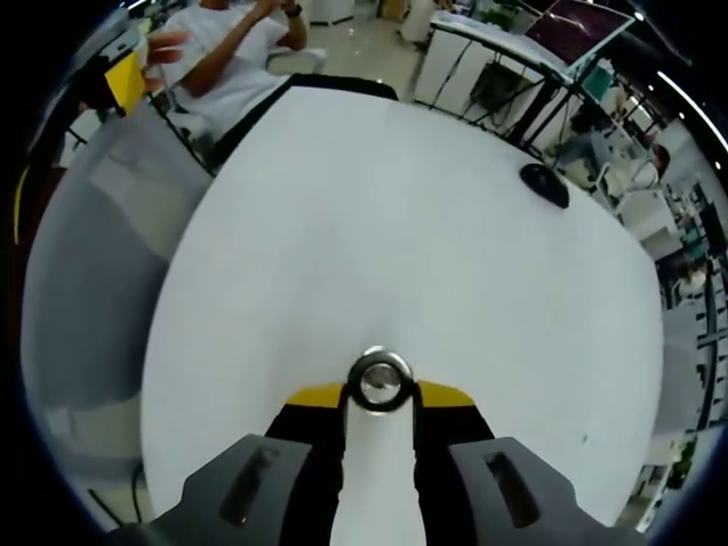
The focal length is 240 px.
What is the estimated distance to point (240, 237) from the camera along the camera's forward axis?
0.217 meters

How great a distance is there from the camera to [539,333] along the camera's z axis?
0.227 m

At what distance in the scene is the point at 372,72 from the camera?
1.649 m

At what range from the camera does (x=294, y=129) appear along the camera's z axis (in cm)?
27.4

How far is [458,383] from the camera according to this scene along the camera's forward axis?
20.0 cm

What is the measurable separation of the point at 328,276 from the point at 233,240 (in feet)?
0.353

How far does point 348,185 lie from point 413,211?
76mm

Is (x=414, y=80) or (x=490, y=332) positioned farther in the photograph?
(x=414, y=80)

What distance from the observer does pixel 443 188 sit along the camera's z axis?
0.879 ft

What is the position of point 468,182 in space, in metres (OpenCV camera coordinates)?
(0.124, -0.124, 0.278)

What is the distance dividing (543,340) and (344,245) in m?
0.251

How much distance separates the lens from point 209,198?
0.227 meters

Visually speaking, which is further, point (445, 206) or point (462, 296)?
point (445, 206)

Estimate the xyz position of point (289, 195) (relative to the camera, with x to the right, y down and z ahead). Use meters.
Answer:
(-0.089, -0.090, 0.239)

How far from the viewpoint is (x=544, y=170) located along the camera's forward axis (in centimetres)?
28.1

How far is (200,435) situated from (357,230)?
0.263 metres

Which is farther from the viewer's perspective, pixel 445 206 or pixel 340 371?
pixel 445 206

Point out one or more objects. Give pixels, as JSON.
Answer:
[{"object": "washer", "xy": [381, 379]}]
